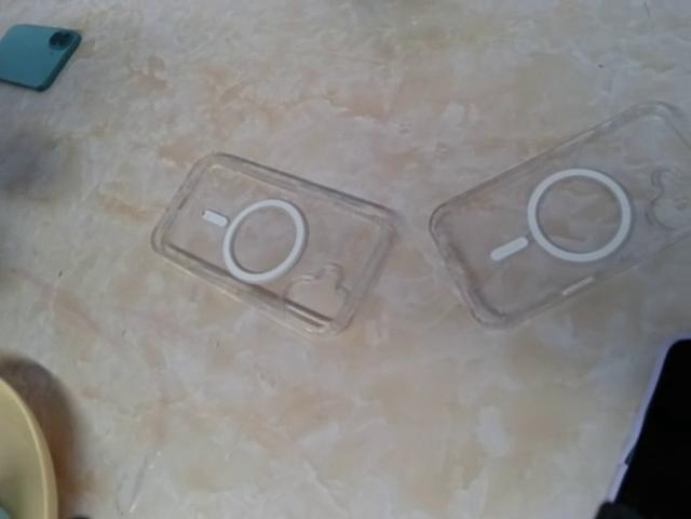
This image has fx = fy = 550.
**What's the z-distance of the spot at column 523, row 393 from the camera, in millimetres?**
256 mm

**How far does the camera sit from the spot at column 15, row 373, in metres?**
0.364 m

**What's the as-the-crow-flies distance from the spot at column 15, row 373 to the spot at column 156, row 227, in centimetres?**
15.3 cm

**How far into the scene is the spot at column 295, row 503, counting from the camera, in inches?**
10.6 in

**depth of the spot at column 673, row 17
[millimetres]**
303 mm

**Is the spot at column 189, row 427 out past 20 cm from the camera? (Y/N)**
Y

